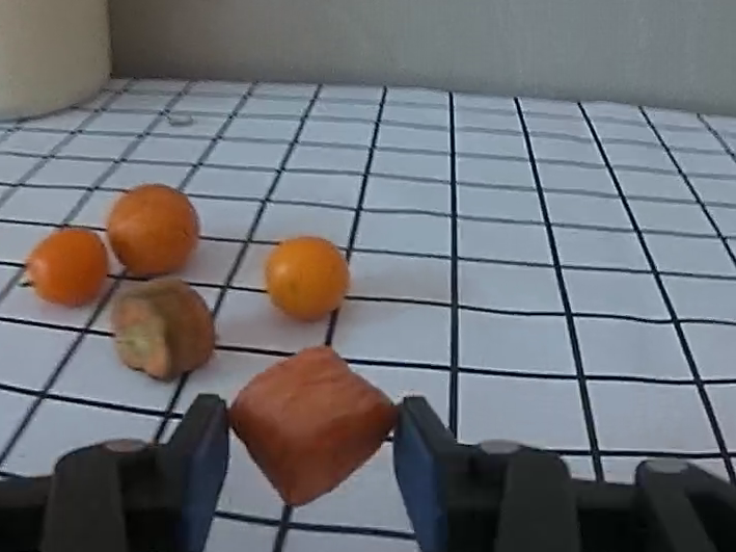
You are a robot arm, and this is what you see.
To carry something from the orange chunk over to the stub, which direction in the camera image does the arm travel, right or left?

left

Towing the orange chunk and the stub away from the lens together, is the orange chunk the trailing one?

yes

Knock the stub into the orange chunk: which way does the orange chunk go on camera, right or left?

right

